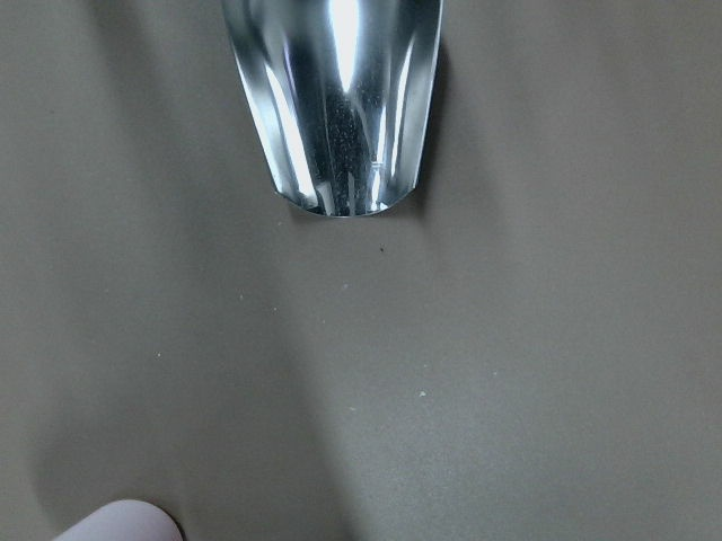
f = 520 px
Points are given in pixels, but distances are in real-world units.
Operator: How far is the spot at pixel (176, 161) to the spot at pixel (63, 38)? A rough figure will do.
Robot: approx 9 cm
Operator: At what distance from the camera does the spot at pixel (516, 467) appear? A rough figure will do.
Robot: Somewhere near 28 cm.
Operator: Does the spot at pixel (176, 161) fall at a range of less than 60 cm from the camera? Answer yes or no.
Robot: yes
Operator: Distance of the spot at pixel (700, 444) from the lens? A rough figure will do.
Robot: Roughly 28 cm from the viewpoint.
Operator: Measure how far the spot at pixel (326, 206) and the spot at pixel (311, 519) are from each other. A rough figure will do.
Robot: Looks like 17 cm.
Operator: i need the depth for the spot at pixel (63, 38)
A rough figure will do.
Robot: Maybe 27 cm.
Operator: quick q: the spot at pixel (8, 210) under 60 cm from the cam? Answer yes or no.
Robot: yes
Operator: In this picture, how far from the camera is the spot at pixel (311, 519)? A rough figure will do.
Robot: It's roughly 28 cm from the lens.
